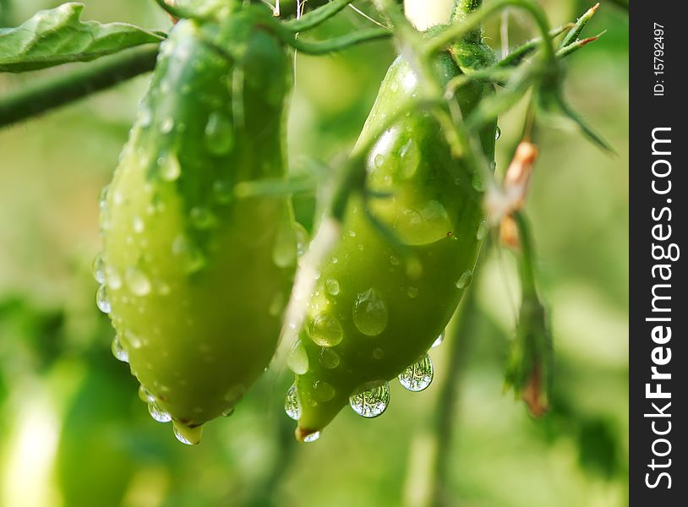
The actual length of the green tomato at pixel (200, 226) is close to 0.061 metres.
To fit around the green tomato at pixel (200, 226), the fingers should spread 0.028 metres.
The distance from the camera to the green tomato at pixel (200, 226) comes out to 0.202 metres.
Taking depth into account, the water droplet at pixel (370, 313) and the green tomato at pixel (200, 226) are 0.037 metres apart.
